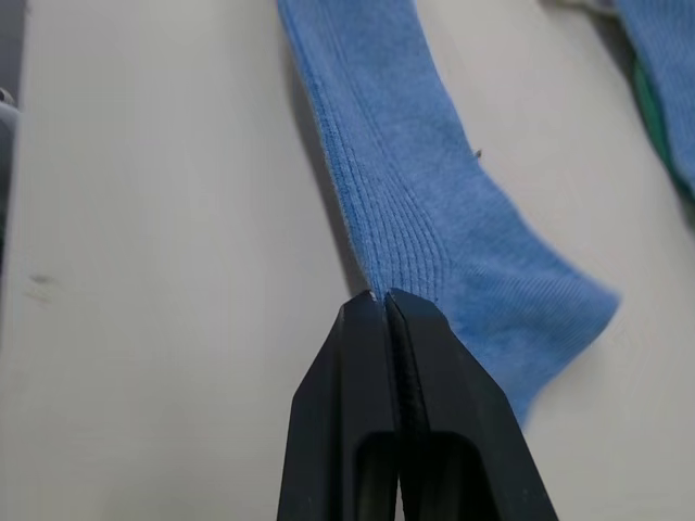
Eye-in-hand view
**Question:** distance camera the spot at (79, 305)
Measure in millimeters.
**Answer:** The depth of the spot at (79, 305) is 113 millimeters.

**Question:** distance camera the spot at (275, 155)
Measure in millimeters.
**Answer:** The depth of the spot at (275, 155) is 140 millimeters.

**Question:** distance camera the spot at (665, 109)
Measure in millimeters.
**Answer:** The depth of the spot at (665, 109) is 192 millimeters.

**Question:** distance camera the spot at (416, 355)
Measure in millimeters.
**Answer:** The depth of the spot at (416, 355) is 68 millimeters.

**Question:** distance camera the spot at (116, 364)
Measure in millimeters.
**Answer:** The depth of the spot at (116, 364) is 109 millimeters.

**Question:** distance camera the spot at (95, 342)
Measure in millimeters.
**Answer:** The depth of the spot at (95, 342) is 110 millimeters.

